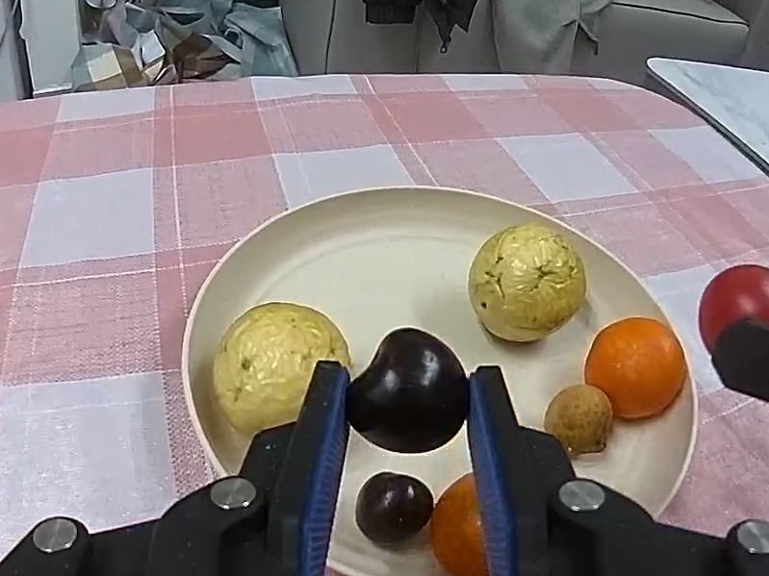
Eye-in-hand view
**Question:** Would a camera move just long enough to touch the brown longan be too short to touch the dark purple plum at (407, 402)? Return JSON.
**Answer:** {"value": "no"}

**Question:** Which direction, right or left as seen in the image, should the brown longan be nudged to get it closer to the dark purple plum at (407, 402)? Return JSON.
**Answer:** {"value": "left"}

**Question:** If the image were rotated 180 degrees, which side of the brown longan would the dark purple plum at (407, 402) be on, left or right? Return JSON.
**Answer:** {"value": "right"}

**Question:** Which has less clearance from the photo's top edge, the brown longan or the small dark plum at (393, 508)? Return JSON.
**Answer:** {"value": "the brown longan"}

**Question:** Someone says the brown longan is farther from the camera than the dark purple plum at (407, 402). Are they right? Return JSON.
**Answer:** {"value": "yes"}

